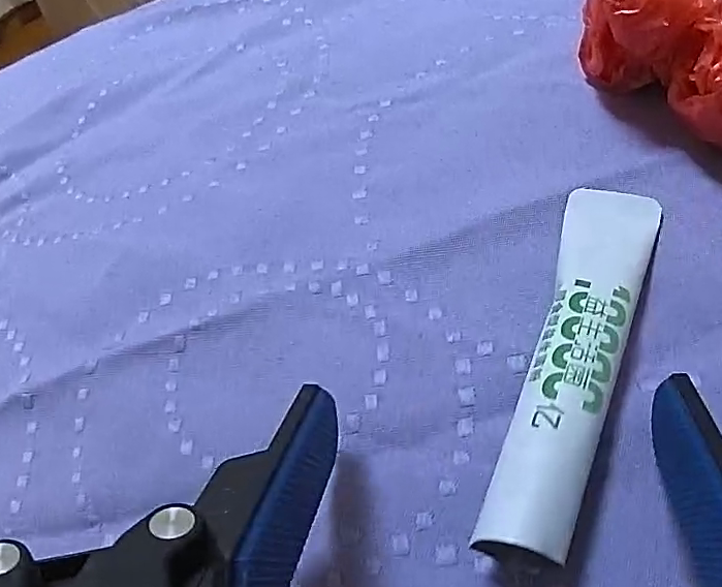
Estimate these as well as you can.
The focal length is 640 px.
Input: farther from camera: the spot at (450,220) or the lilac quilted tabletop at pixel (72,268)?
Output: The lilac quilted tabletop at pixel (72,268) sits farther back.
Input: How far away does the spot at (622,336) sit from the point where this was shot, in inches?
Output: 4.8 inches, roughly.
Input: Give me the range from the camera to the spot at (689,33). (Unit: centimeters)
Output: Depth: 13.5 centimeters.
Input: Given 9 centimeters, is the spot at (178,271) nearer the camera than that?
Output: No
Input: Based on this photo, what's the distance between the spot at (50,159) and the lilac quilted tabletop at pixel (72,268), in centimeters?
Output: ~7.3 centimeters
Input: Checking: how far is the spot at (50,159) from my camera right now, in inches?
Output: Roughly 9.2 inches from the viewpoint.
